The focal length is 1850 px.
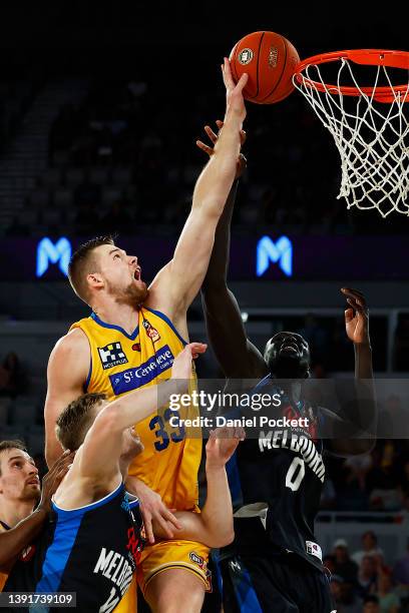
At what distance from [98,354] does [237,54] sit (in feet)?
5.75

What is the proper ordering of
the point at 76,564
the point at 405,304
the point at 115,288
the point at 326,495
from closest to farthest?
the point at 76,564, the point at 115,288, the point at 326,495, the point at 405,304

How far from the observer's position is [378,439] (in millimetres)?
19569

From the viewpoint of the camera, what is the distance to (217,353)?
330 inches

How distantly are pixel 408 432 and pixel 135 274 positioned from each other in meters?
12.6

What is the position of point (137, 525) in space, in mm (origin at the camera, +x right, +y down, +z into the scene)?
(-251, 824, 6975)

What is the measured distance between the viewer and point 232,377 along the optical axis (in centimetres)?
845

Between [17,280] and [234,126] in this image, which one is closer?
[234,126]

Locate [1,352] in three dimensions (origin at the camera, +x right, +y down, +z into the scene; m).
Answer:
(-2.45, 0.55, 22.35)

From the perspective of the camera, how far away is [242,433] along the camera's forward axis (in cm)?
690

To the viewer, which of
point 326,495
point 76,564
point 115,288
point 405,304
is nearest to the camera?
point 76,564

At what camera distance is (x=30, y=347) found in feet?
71.9

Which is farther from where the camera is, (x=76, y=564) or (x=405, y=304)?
(x=405, y=304)

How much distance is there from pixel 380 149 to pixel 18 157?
17.8 m

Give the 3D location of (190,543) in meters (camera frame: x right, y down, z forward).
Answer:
(-0.05, 0.93, 7.29)

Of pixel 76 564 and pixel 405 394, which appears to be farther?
pixel 405 394

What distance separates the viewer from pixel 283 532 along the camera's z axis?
7.99 m

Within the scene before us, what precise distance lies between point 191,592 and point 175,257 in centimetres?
161

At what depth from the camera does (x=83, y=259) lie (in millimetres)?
8008

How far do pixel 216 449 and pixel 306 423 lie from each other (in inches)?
65.1

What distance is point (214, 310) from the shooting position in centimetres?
828

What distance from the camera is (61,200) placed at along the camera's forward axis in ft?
87.9

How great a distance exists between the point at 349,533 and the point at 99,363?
940 cm
